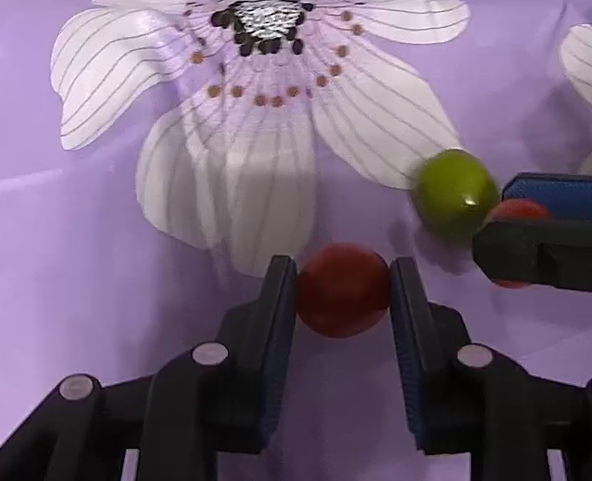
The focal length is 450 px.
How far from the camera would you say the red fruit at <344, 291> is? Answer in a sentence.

Along the camera's viewing axis, the red fruit at <344, 291> is 4.7in out.

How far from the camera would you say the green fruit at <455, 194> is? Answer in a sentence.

Along the camera's viewing axis, the green fruit at <455, 194> is 6.7in out.

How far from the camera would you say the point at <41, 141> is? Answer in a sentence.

Along the camera's viewing axis, the point at <41, 141> is 7.4in out.

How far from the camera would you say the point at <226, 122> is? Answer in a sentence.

Along the camera's viewing axis, the point at <226, 122> is 7.8in out.

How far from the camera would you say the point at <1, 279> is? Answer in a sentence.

Along the camera's viewing axis, the point at <1, 279> is 6.3in out.

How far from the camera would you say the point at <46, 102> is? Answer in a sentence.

Along the camera's viewing axis, the point at <46, 102> is 7.6in out.

